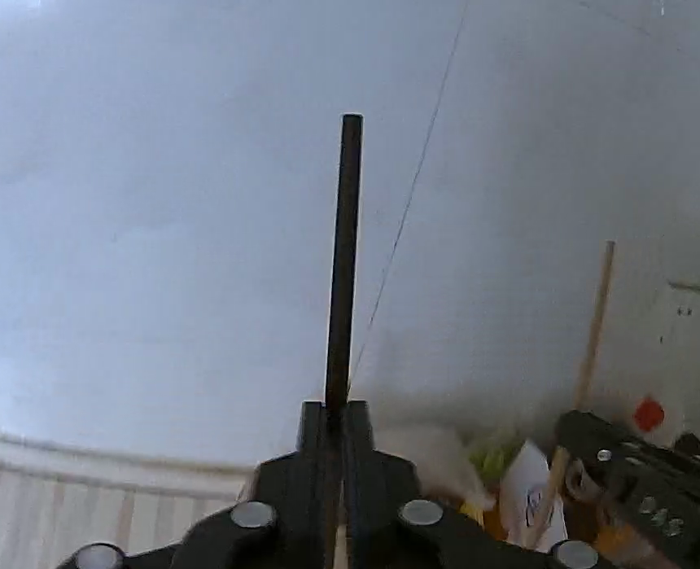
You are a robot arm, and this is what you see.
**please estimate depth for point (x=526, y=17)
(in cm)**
Around 22.8 cm.

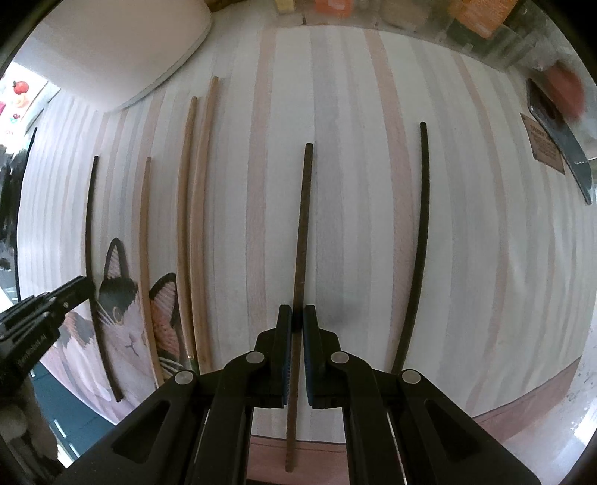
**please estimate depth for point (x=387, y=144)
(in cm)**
Around 11.9 cm.

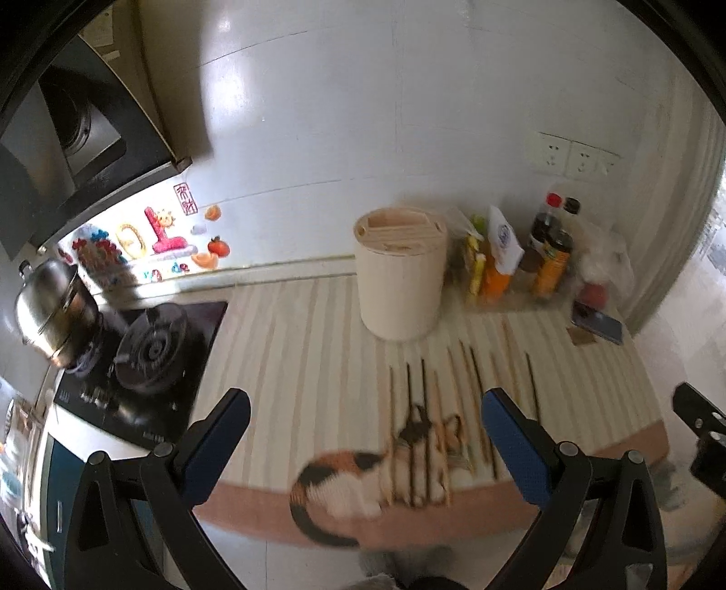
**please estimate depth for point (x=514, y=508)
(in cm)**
Around 32.3 cm.

